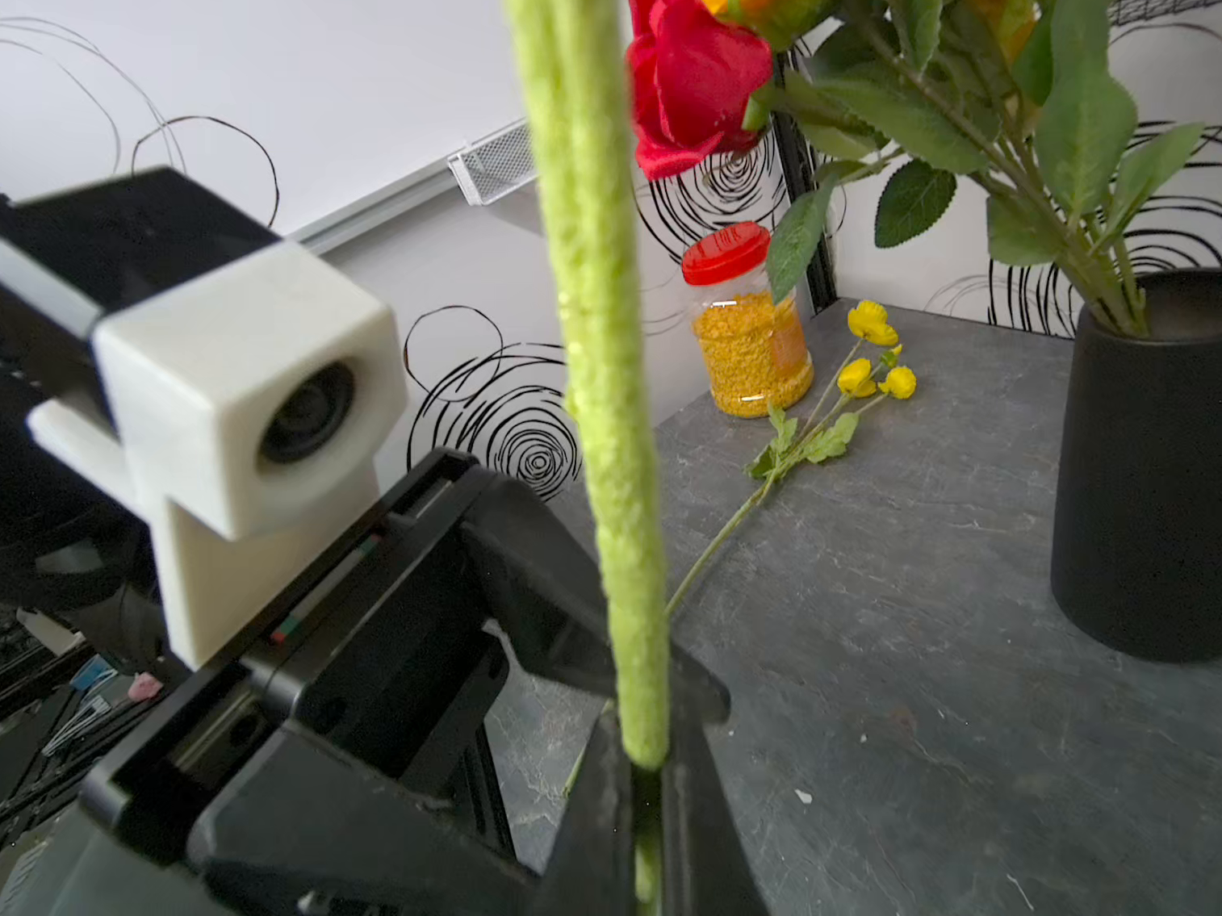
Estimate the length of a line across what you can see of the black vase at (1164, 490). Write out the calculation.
Real size ≈ 21.6 cm
Edges: (1148, 659), (1186, 270)
Size in pixels = √((1186 − 1148)² + (659 − 270)²) = 391 px
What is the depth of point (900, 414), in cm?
60.0
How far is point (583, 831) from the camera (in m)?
0.07
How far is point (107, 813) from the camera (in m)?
0.09
